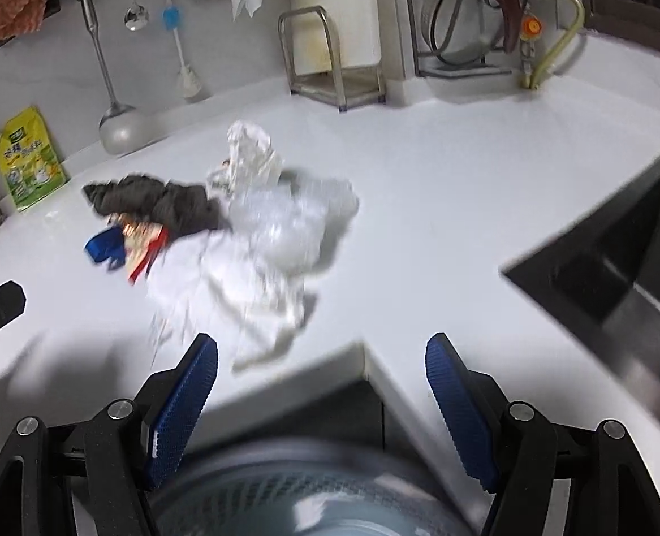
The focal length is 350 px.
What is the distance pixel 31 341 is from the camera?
0.673ft

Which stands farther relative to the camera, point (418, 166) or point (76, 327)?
point (418, 166)

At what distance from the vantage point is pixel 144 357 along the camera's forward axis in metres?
0.19

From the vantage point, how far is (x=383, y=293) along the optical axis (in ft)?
0.67

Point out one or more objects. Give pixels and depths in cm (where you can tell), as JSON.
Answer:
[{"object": "white paper", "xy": [235, 291], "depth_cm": 18.1}, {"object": "grey perforated trash bin", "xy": [319, 505]}, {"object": "dark sink", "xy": [659, 268]}]

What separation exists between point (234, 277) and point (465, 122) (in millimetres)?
371

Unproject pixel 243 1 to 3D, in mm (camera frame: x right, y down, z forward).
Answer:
(-142, -444, 441)

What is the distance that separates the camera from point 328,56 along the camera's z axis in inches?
17.90

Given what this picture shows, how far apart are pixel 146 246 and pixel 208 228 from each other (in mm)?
51

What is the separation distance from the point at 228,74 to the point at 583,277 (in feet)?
2.14

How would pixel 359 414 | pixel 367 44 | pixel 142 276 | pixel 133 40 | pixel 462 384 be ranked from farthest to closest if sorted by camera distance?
1. pixel 133 40
2. pixel 367 44
3. pixel 142 276
4. pixel 359 414
5. pixel 462 384

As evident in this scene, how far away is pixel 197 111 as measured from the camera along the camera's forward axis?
584mm

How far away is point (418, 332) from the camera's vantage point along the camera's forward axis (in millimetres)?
178

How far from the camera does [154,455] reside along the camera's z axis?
0.06 m

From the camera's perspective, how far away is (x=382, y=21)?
1.345ft

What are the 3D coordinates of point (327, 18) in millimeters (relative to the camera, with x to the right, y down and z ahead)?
(-1, -342, 389)

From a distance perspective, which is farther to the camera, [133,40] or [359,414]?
[133,40]

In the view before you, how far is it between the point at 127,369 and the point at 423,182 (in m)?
0.27
